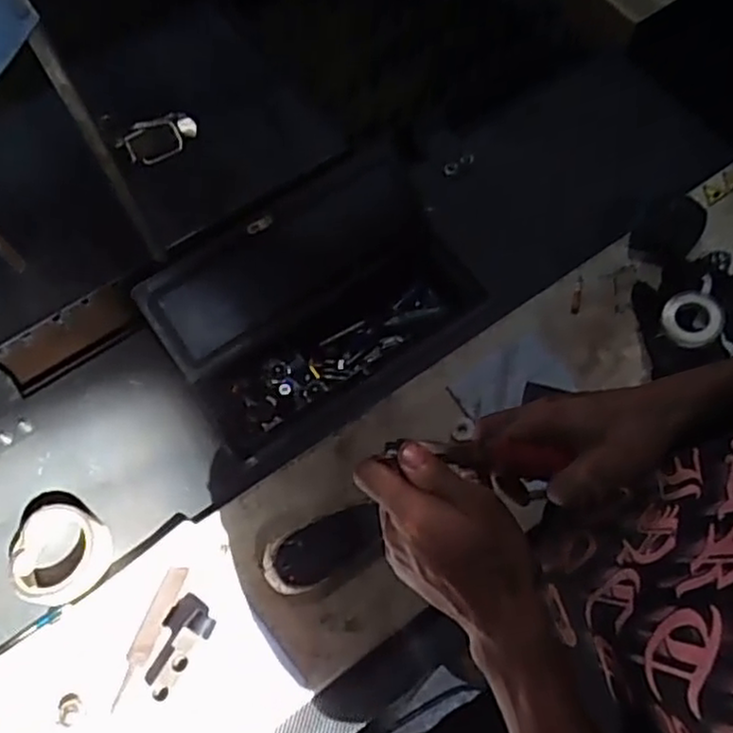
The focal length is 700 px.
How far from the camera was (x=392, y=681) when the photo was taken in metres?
0.720

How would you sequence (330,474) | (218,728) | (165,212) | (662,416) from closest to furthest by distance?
(662,416) → (218,728) → (330,474) → (165,212)

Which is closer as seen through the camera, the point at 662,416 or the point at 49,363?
the point at 662,416

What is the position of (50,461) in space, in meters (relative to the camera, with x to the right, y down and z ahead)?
(-0.359, 0.107, 0.794)

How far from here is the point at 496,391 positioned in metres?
0.784

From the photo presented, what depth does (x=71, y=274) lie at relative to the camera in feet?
3.046

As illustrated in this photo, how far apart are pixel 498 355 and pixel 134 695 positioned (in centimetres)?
50.9

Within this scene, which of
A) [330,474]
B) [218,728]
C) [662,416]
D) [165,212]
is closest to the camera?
[662,416]

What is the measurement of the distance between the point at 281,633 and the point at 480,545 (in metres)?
0.344

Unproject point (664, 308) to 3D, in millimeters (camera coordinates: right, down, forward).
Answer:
(331, -64, 787)

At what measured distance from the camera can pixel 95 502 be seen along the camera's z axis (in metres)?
0.775

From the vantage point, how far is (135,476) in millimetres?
787

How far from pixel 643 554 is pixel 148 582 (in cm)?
49.6

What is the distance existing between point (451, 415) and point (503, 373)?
0.077m

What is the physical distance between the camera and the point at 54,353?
0.890 m

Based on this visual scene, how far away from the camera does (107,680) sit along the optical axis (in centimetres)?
67.6

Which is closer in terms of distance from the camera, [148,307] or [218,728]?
[218,728]

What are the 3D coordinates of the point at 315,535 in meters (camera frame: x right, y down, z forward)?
(-0.051, 0.168, 0.698)

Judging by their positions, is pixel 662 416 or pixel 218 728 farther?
pixel 218 728

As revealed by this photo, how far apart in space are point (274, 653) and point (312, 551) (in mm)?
102

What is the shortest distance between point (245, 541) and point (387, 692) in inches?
8.30

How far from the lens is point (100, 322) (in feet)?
2.937

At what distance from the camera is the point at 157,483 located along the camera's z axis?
78.1 cm
